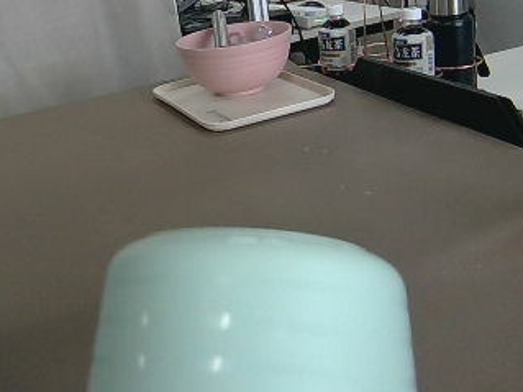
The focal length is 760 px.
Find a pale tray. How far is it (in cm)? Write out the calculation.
Position in the image: (289, 94)
Edges: (172, 107), (334, 94)
Apparent size = sqrt((334 - 172)^2 + (107 - 94)^2) = 163 px
Real size ≈ 25.7 cm
Distance = focal length * real size / apparent size = 760 * 25.7 / 163 = 119.8 cm
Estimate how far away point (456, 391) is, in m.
0.501
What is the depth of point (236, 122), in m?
1.115
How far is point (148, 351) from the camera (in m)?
0.117
